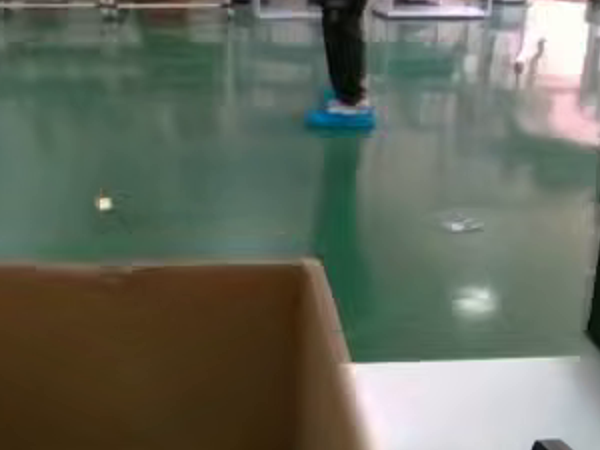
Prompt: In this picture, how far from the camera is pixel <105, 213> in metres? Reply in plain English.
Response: That's 2.8 meters.

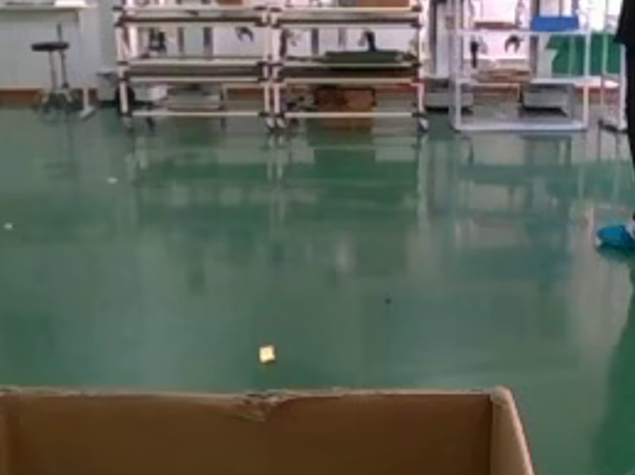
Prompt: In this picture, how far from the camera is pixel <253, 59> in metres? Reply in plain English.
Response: That's 6.8 meters.

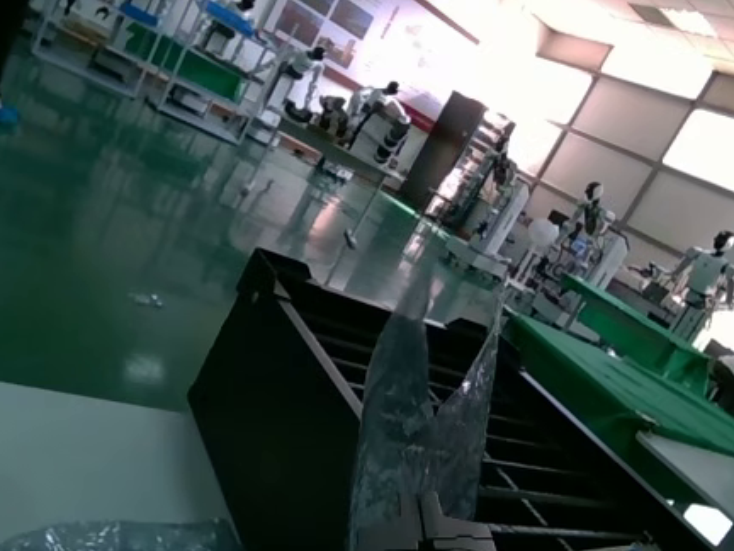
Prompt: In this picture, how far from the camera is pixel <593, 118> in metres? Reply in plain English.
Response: That's 8.4 meters.

